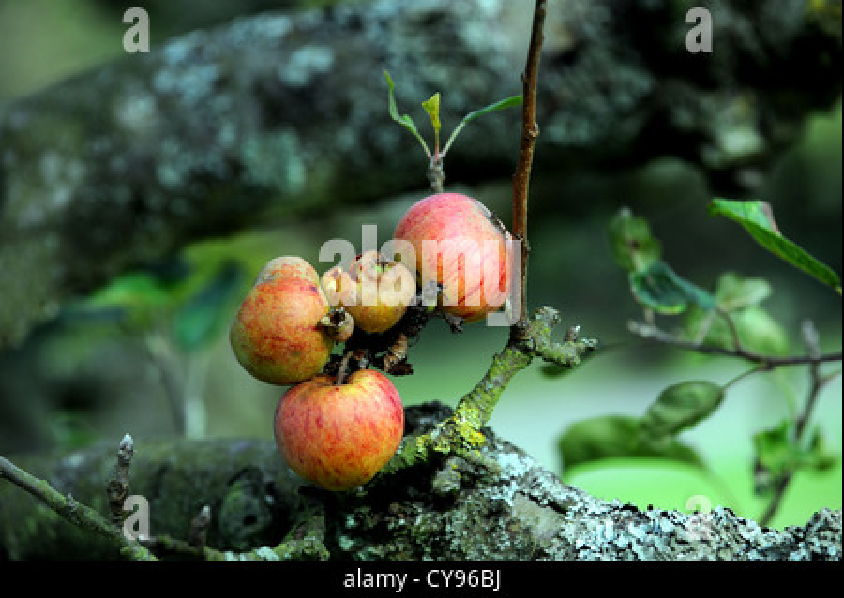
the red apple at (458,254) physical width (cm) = 6.2
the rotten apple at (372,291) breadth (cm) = 4.3
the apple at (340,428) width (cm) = 6.0
